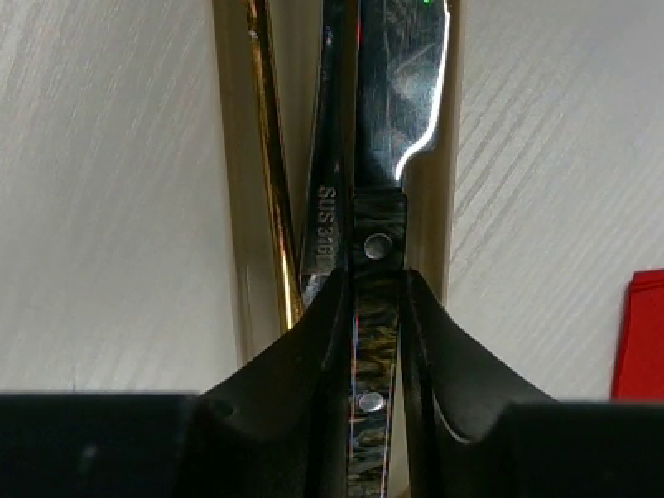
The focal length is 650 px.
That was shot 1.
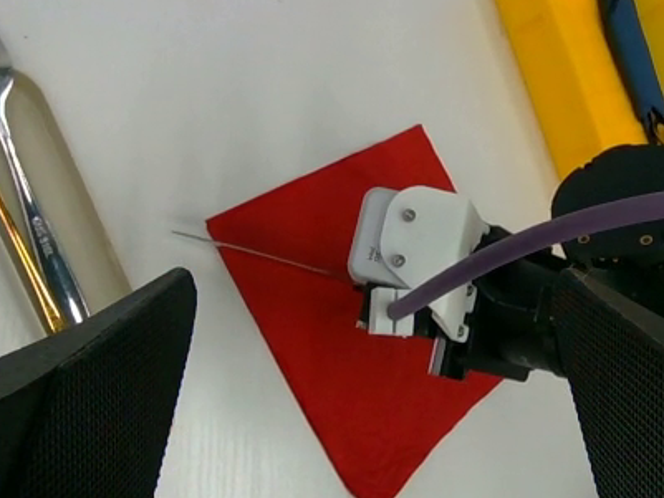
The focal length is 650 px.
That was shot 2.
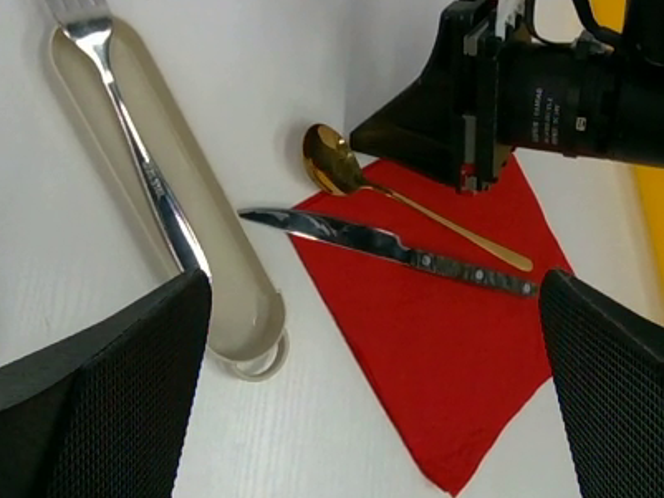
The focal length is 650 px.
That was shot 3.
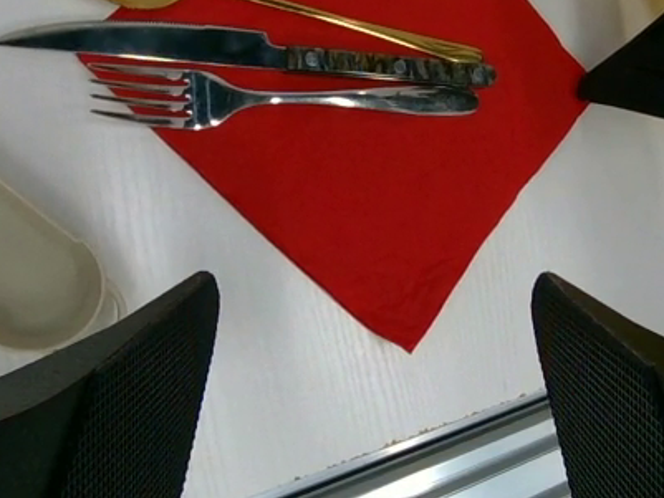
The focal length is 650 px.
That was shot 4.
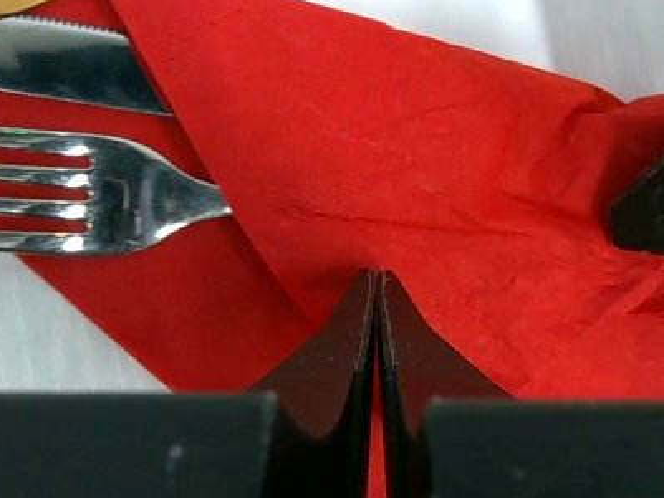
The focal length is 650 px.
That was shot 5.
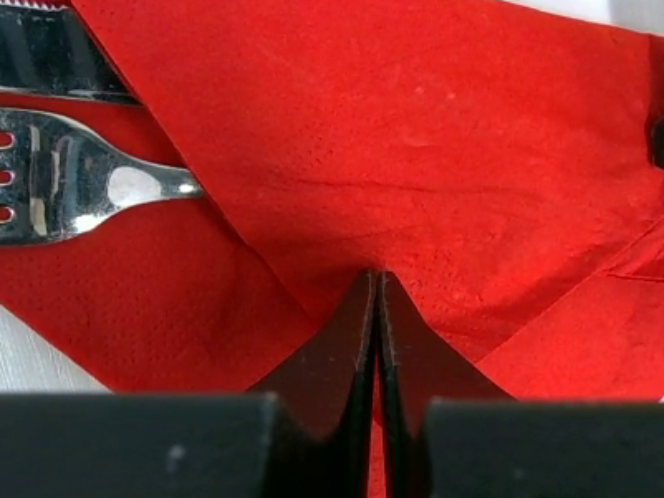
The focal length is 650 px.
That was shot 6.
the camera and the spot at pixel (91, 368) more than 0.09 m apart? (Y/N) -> Y
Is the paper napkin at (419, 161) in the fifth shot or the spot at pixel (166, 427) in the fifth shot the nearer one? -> Looks like the spot at pixel (166, 427) in the fifth shot.
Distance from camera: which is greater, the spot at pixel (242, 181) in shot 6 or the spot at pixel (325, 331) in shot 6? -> It would be the spot at pixel (242, 181) in shot 6.
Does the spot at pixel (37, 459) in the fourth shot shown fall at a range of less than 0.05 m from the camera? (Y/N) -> N
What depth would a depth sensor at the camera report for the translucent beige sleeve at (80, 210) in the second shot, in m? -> It's roughly 0.343 m from the lens.
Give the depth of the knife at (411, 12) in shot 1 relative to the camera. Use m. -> Depth: 0.117 m.
